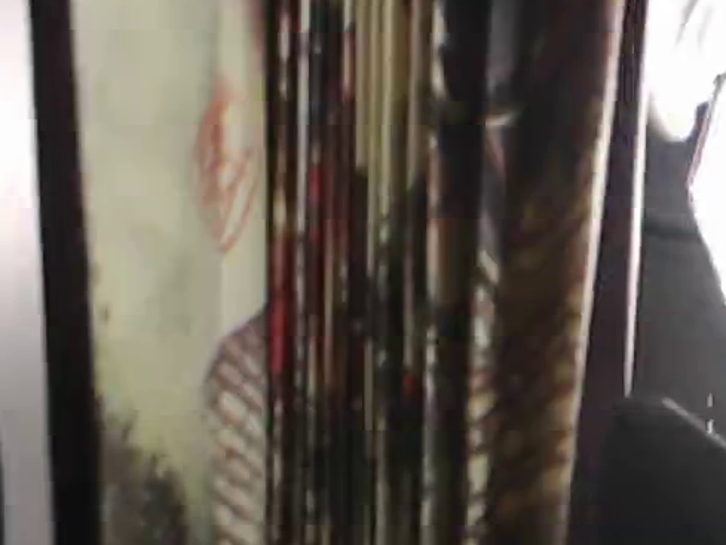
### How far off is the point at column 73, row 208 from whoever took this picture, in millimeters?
~115 millimeters.

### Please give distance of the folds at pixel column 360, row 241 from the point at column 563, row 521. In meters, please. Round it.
~0.04 meters.

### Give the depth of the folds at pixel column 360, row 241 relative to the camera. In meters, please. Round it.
~0.15 meters.

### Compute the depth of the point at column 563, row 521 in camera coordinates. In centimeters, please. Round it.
~15 centimeters.

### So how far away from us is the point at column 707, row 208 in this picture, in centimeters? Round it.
~283 centimeters.

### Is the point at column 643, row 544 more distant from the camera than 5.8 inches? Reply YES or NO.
NO.

